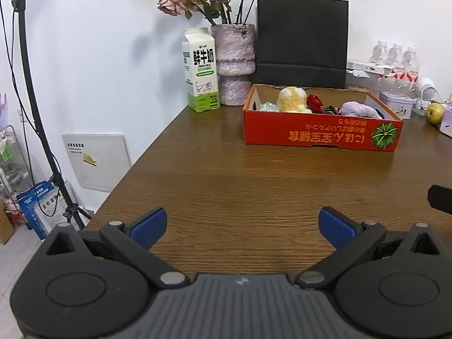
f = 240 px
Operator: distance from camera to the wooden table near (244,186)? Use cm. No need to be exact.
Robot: 35 centimetres.
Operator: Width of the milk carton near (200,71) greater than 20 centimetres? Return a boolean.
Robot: False
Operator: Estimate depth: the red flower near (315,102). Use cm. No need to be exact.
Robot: 48 centimetres.
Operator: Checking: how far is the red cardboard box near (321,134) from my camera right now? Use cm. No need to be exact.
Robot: 43 centimetres.
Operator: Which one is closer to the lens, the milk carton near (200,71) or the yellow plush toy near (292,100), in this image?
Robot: The yellow plush toy.
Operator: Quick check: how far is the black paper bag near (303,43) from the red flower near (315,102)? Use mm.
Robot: 211 millimetres.
